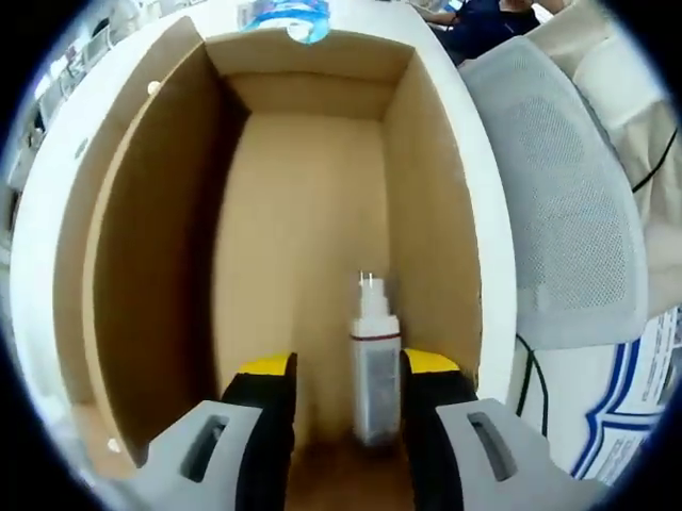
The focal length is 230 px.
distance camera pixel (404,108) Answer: It's 13.3 centimetres away.
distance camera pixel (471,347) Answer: It's 7.5 centimetres away.
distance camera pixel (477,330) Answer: It's 7.3 centimetres away.
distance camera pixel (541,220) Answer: It's 19.7 centimetres away.
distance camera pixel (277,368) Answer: It's 8.7 centimetres away.
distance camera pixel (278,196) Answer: It's 15.3 centimetres away.
